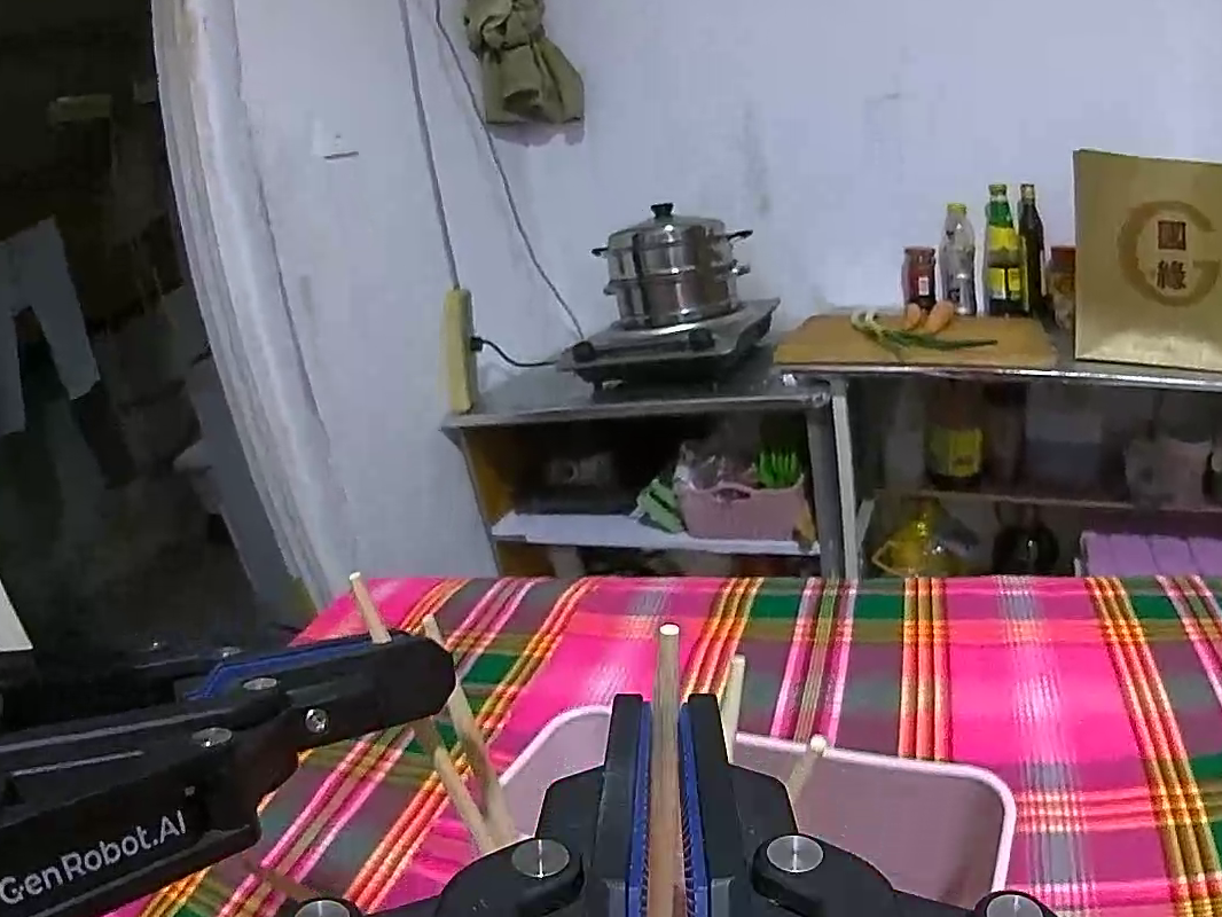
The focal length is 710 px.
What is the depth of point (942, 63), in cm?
104.7
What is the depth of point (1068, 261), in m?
1.08
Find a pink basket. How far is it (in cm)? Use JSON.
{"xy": [734, 512], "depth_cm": 118.1}
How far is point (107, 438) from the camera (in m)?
2.26
